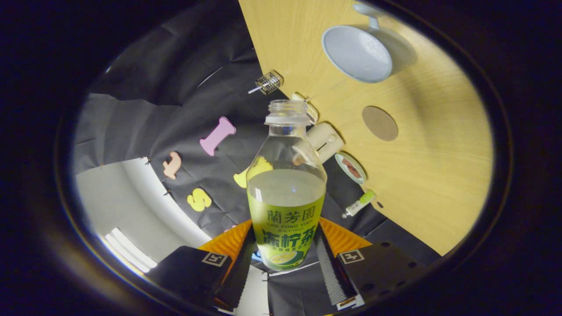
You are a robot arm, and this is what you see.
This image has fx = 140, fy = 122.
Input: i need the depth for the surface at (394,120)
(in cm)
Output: 22.1 cm
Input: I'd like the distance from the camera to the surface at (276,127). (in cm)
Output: 9.0 cm
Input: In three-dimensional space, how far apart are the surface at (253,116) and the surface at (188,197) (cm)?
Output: 93.4 cm
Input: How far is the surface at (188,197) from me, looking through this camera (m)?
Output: 0.965 m
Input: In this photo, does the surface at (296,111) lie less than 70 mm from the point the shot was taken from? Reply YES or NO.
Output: NO
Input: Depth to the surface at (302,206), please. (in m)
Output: 0.082 m
